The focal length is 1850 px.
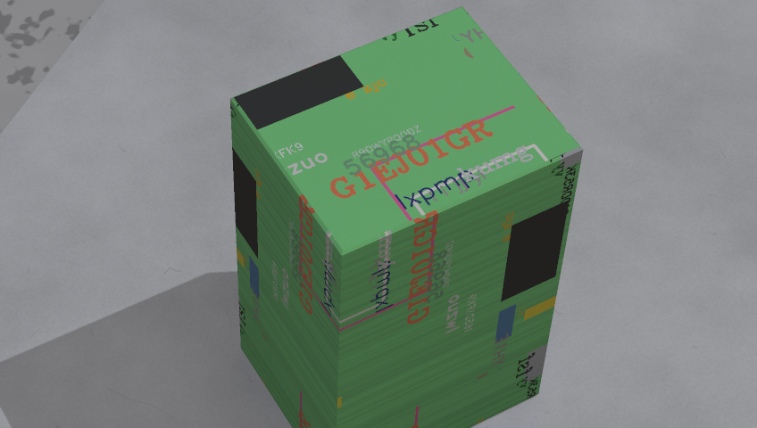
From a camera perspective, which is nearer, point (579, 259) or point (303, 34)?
point (579, 259)

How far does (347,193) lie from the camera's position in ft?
1.579

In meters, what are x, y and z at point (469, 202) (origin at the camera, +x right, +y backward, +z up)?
(0.024, -0.483, 0.003)

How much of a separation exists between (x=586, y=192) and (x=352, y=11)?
118 millimetres

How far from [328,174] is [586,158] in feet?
0.612

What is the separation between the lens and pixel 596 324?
1.988 feet

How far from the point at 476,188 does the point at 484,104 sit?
0.098 feet

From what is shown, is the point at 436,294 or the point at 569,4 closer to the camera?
the point at 436,294

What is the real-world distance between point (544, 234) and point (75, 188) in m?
0.191

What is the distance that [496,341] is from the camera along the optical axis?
1.793 feet

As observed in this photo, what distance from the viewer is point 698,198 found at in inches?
25.23

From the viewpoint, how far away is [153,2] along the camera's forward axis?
0.692 metres

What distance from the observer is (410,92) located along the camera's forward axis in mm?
504

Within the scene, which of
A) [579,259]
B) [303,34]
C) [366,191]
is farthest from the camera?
[303,34]

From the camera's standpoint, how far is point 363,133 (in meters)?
0.494

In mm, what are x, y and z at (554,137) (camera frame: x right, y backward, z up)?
(47, -496, 20)

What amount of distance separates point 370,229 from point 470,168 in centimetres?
3.3

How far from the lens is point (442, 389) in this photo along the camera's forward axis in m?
0.550

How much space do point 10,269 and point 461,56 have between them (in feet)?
0.609

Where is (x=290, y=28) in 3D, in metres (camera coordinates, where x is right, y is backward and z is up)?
(-0.032, -0.685, 0.068)

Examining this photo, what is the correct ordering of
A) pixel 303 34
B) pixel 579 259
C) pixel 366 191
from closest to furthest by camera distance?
pixel 366 191
pixel 579 259
pixel 303 34

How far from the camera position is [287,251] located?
1.670 feet
